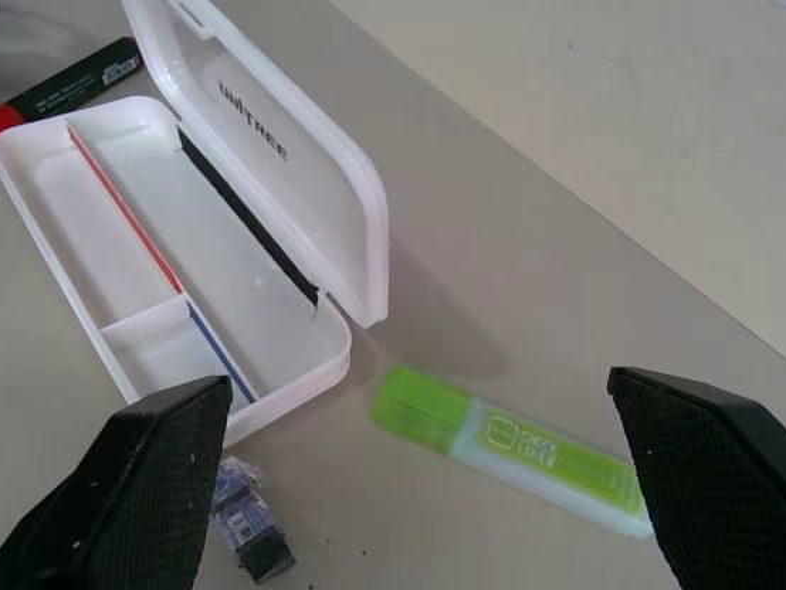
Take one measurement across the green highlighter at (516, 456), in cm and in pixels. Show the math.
True size ≈ 2.3 cm
Edge pixels: (506, 481), (532, 422)
Size in the image = √((532 − 506)² + (481 − 422)²) = 64 px
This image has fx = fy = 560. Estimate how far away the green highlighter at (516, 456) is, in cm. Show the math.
Depth = focal length × true size / size in the image = 560 × 2.3 / 64 = 20.1 cm
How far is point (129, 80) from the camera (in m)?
0.309
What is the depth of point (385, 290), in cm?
18.0
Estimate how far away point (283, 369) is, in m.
0.216
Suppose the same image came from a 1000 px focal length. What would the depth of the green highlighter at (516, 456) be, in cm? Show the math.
Depth = focal length × true size / size in the image = 1000 × 2.3 / 64 = 35.9 cm
